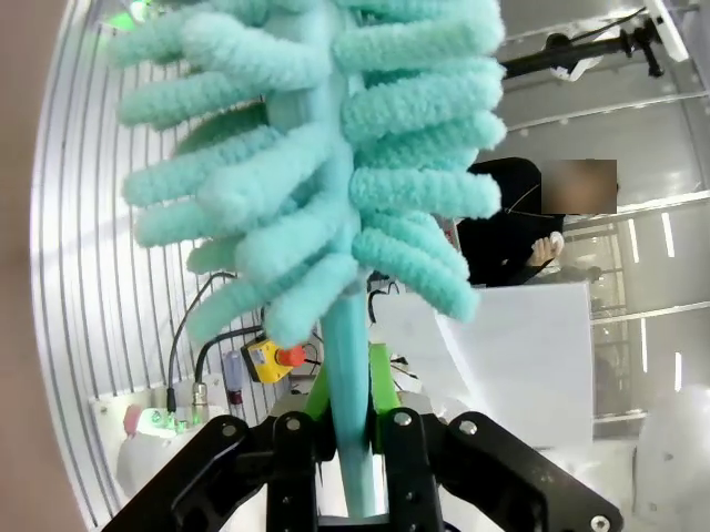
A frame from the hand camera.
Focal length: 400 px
> From the camera's viewpoint, is the point at (75,379) closer in than the point at (409,176)?
no
> What's the camera depth reading for the point at (112,210)? Roughly is fine.
51 centimeters
> Which has the larger distance to the camera, the point at (308,195) or the point at (544,111)?
the point at (544,111)
